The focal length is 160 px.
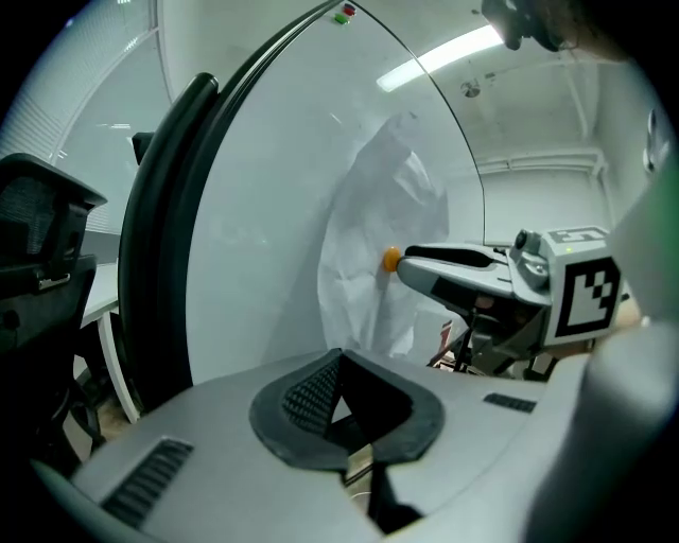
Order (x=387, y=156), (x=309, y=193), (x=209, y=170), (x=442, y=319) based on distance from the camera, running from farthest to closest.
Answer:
(x=442, y=319)
(x=387, y=156)
(x=309, y=193)
(x=209, y=170)

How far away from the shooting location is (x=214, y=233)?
0.083 m

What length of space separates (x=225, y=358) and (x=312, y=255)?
10.2 cm

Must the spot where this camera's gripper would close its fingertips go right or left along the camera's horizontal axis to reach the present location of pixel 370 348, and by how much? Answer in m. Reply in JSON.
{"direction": "right", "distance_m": 0.031}

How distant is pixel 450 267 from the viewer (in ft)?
0.382

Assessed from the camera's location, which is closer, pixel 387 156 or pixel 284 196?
pixel 284 196

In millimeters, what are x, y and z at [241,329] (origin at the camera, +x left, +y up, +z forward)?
(68, -41, 98)

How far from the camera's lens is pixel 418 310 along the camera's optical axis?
24.7 centimetres

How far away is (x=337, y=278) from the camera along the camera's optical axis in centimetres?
14.1

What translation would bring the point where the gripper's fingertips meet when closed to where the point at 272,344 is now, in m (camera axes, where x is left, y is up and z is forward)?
(0.059, -0.003, 0.002)

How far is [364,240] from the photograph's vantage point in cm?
15.5

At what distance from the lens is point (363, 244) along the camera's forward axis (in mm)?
154

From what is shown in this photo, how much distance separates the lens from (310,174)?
11.4cm

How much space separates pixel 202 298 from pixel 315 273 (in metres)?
0.083

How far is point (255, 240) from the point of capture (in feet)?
0.324

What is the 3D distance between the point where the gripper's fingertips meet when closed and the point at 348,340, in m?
0.050

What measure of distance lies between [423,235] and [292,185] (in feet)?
0.651

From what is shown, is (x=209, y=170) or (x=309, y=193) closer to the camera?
(x=209, y=170)

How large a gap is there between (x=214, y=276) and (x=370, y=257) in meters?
0.136

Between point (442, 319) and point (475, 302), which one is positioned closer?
point (475, 302)

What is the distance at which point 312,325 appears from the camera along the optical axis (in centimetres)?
13.1

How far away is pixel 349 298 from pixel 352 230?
64 millimetres

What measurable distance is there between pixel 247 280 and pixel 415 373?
114 millimetres

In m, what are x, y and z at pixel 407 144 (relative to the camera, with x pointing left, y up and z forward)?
(-0.102, 0.187, 0.189)

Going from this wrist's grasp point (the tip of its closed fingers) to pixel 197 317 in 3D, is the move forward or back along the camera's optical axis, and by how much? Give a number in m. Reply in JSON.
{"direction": "back", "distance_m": 0.029}

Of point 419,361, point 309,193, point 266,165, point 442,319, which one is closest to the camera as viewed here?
point 266,165

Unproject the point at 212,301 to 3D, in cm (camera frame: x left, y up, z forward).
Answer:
(8.1, -2.0, 8.6)
